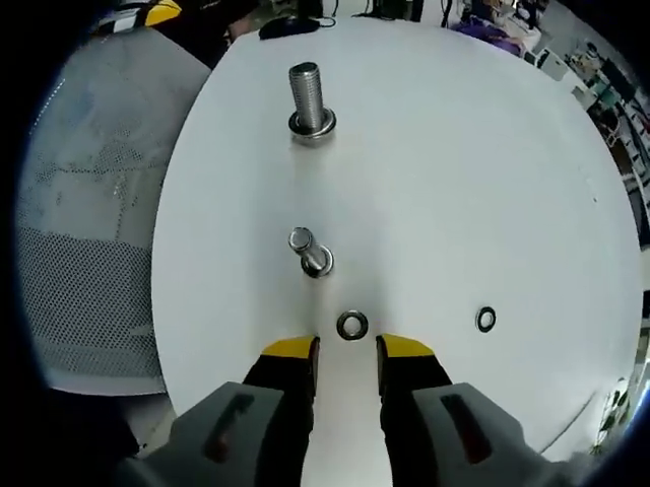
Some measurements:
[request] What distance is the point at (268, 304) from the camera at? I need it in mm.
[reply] Approx. 131 mm.
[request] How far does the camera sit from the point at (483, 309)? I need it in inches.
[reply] Approx. 4.9 in.
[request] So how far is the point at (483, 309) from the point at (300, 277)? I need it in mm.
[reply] Approx. 134 mm.
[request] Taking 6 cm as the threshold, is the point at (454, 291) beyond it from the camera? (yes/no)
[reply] Yes.
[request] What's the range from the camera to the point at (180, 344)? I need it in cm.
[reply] Approx. 12.3 cm.
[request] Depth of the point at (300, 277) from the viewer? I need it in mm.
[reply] Approx. 135 mm.
